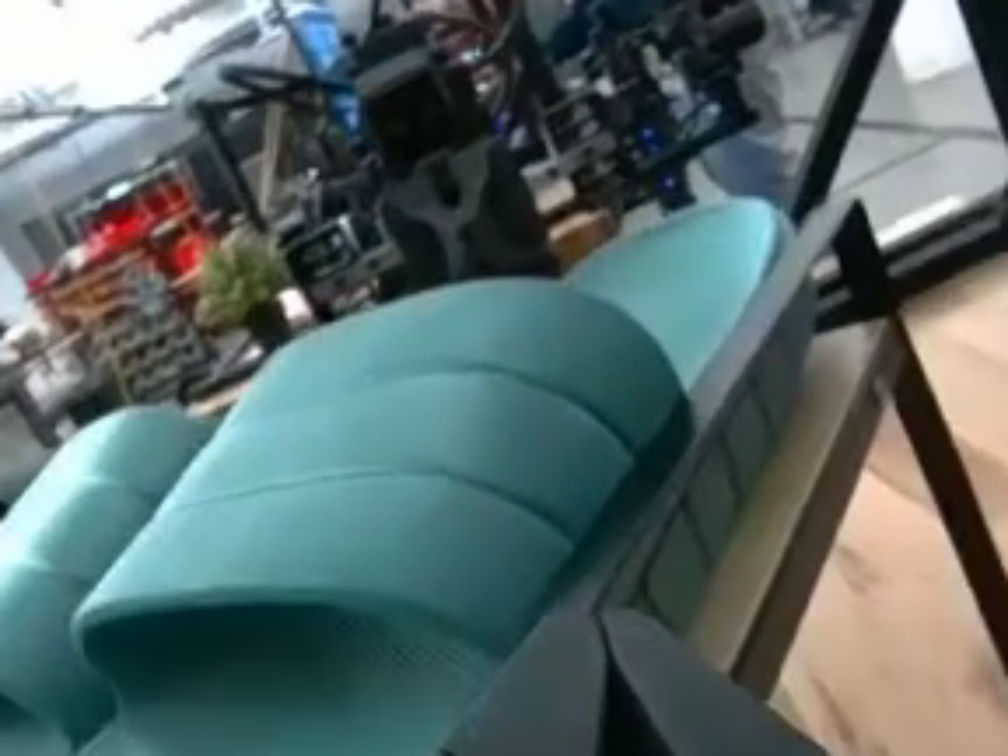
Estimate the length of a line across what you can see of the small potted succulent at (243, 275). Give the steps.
Real span ≈ 19.3 cm
Edge pixels: (243, 225), (243, 327)
Apparent span = 327 - 225 = 102 px
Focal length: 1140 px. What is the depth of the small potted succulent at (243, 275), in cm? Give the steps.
Distance = focal length * real span / apparent span = 1140 * 19.3 / 102 = 215.7 cm
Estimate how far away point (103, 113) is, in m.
4.563
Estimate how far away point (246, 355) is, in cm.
204.7
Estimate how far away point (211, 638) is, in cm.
19.5
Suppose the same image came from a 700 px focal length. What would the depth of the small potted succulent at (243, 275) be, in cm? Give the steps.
Distance = focal length * real span / apparent span = 700 * 19.3 / 102 = 132.5 cm
